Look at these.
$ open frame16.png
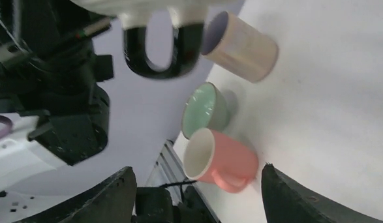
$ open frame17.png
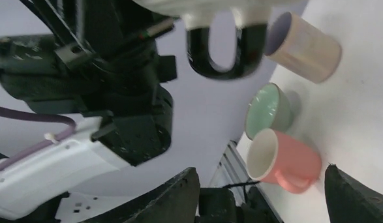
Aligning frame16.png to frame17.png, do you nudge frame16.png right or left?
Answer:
Right
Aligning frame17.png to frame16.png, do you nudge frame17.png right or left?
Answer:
Left
